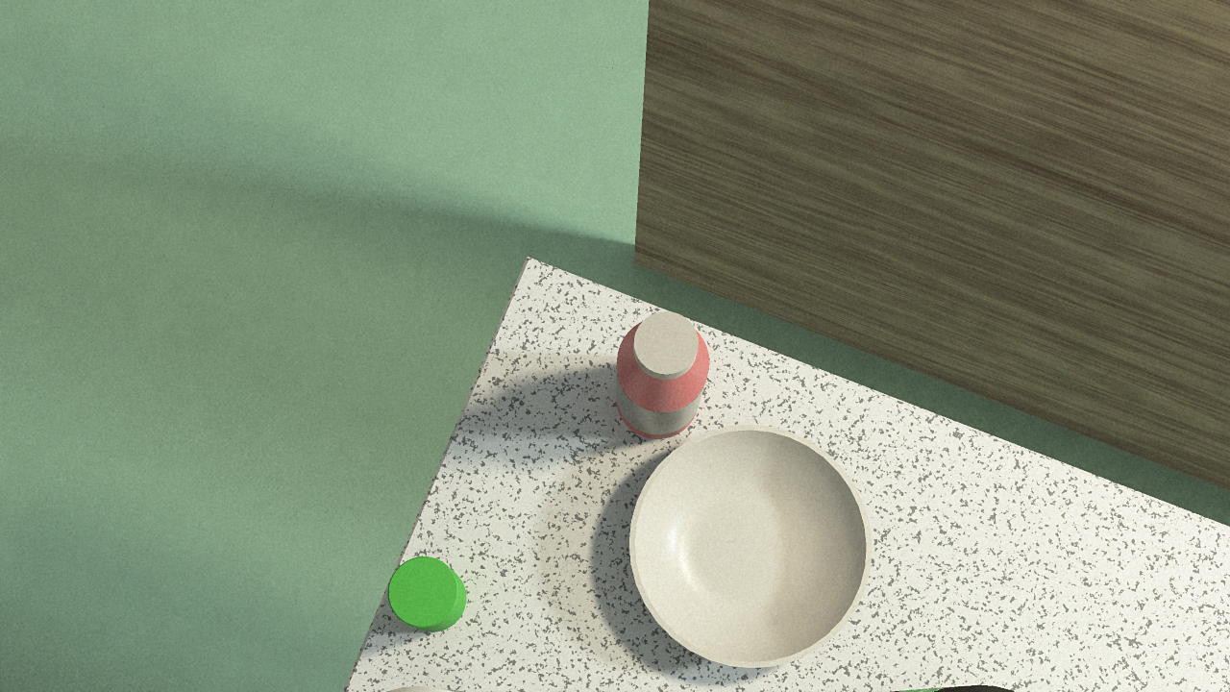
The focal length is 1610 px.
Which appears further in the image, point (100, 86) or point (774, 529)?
point (100, 86)

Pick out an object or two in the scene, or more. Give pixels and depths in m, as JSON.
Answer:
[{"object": "bottle", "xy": [660, 375], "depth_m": 0.750}]

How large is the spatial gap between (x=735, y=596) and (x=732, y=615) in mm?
10

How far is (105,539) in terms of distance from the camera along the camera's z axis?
1.62 metres

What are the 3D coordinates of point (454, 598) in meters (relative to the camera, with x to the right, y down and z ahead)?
(-0.081, 0.127, 0.809)

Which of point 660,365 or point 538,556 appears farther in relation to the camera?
point 538,556

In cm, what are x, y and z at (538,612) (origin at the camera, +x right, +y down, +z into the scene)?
(-4.1, 14.2, 85.6)

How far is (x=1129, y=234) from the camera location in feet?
3.69

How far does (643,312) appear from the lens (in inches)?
35.15

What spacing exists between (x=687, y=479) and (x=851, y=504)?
0.09 m

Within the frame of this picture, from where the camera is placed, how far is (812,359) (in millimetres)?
1662

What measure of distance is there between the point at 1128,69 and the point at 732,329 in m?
0.79

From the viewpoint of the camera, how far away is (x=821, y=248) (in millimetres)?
1407

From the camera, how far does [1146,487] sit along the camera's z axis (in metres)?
1.63

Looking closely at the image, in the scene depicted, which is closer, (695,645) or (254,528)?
(695,645)

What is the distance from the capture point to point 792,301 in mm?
1594

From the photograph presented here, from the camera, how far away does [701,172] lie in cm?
134.1

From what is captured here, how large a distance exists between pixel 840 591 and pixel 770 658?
5.3 centimetres
